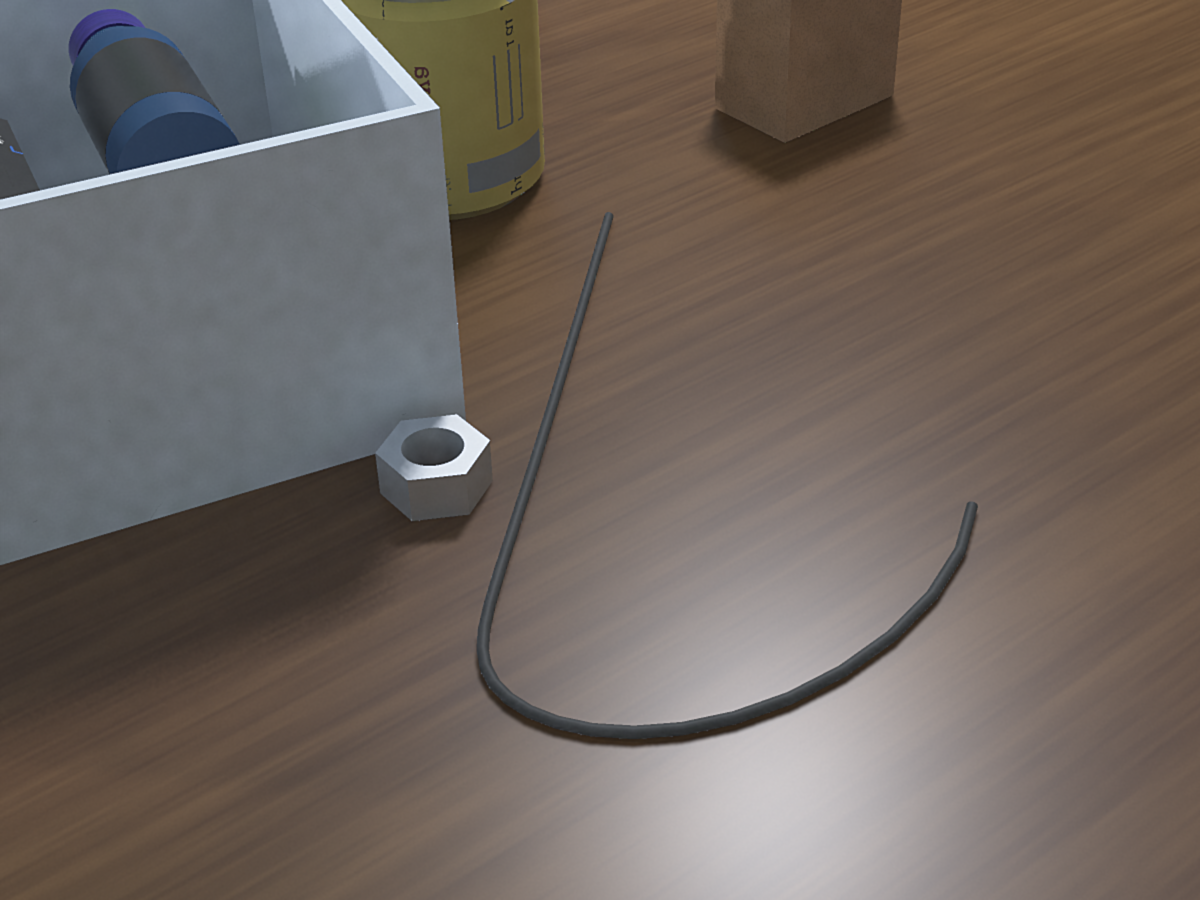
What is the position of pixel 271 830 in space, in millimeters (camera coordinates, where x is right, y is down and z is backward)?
(-87, 100, -460)

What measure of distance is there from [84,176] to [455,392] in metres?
0.211

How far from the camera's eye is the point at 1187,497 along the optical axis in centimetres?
56.1

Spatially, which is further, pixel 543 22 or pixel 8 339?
pixel 543 22

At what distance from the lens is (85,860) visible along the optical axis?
45.3cm

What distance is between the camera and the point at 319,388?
0.564 m

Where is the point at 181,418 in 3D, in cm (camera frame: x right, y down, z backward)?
(-13.1, -1.0, -54.7)

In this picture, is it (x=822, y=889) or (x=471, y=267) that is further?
(x=471, y=267)

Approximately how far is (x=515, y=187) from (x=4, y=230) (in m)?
0.264

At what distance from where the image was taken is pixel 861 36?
75.7 centimetres

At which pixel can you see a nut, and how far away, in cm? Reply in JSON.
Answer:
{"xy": [434, 467], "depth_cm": 55.4}

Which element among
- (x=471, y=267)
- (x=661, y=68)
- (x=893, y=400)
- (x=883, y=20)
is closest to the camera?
(x=893, y=400)

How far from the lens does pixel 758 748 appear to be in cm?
47.9

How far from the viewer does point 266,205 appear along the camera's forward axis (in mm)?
519

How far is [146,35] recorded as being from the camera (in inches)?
23.91

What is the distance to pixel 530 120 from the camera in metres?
0.704

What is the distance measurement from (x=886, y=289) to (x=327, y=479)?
0.748 feet

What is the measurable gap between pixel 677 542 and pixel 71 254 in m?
0.201
